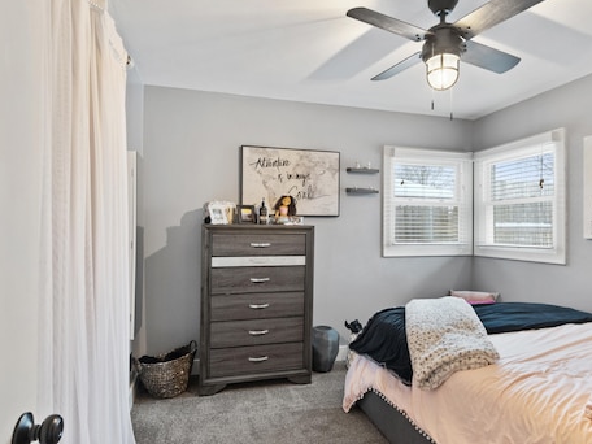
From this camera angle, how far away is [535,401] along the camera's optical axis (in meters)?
1.52

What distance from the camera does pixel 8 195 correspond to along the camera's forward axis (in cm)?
67

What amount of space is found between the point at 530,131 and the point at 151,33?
10.5 feet

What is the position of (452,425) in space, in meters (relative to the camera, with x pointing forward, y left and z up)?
(1.80, -0.71, -0.92)

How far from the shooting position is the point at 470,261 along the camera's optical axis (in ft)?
14.1

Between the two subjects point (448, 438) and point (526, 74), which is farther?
point (526, 74)

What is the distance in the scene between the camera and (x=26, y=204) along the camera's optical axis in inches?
29.4

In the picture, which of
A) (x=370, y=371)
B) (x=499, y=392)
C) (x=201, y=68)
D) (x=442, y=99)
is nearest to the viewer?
(x=499, y=392)

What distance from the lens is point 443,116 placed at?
4248 mm

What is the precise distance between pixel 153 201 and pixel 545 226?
339 cm

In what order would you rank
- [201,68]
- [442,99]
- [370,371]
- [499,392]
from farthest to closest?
[442,99] → [201,68] → [370,371] → [499,392]

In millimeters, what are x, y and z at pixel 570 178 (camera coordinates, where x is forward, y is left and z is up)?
(3174, -2228, 352)

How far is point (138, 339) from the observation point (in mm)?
3400

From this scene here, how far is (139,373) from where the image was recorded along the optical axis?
3165 mm

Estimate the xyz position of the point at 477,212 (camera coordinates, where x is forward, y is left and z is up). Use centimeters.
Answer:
(423, -194, 10)

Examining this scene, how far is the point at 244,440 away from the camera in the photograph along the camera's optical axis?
2463 millimetres

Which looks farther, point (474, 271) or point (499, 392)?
point (474, 271)

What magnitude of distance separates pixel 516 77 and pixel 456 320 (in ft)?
6.92

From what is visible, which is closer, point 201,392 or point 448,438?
point 448,438

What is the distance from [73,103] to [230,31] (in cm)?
140

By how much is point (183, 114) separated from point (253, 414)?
98.2 inches

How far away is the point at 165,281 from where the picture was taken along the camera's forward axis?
3534 millimetres

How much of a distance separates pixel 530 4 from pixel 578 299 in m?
2.47
